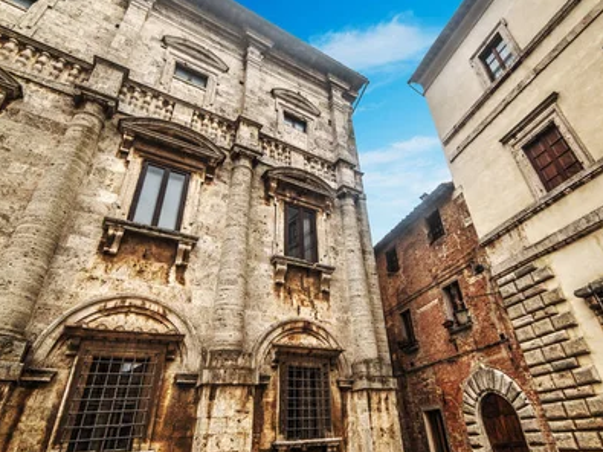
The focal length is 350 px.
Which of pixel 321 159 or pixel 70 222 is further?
pixel 321 159

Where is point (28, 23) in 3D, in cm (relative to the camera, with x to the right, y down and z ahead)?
(-632, -474, 851)

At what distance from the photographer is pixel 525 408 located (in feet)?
28.4

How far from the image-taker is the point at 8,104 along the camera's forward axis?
720cm

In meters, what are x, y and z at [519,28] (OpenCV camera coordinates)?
(6.64, -5.99, 9.95)

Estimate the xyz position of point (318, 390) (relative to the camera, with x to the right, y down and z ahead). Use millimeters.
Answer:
(398, 3483, 7497)

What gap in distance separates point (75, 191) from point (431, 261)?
11678 millimetres

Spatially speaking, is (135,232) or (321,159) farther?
(321,159)

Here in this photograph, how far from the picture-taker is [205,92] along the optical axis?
33.6 ft

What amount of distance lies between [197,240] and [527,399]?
9.09m

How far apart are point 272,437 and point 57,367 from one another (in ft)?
12.4

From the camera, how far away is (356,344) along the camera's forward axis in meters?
8.30

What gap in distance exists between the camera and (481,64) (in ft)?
37.3

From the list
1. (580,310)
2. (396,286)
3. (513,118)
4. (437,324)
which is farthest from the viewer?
(396,286)

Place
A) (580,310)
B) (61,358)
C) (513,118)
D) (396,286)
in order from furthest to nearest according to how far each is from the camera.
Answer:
(396,286) > (513,118) > (580,310) > (61,358)

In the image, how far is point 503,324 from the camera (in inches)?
385

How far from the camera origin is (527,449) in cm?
878

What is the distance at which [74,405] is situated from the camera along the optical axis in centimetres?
555

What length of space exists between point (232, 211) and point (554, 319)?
7.51 m

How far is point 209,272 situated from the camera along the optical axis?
7.57m

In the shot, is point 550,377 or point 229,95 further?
point 229,95

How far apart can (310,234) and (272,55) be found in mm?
6939

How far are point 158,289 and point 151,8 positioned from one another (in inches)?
346
